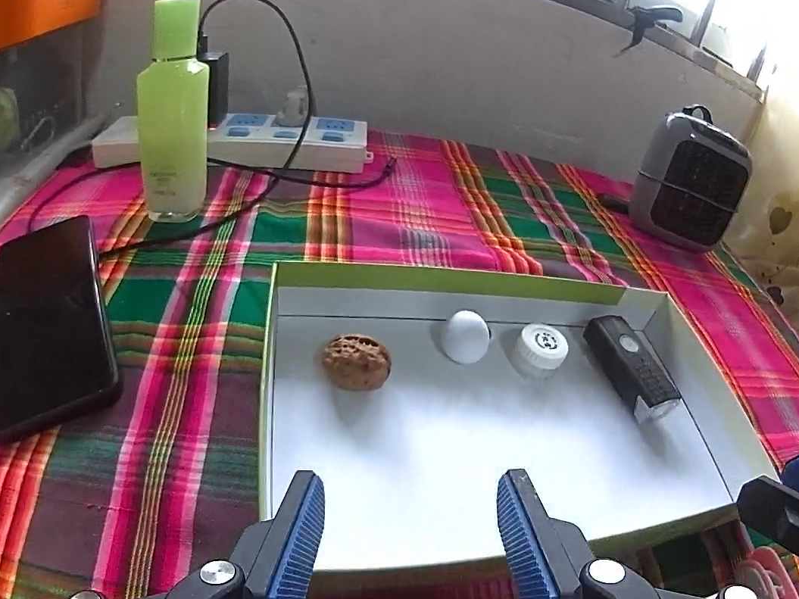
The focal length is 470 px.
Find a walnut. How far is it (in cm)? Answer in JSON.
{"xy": [357, 362], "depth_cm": 19.5}
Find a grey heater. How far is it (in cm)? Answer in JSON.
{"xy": [689, 186], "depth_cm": 36.7}
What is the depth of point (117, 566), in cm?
13.6
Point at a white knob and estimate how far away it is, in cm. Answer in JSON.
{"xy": [464, 335], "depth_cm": 22.4}
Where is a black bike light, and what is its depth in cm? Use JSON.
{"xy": [632, 368], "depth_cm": 22.9}
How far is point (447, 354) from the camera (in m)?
0.23
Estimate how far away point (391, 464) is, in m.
0.19
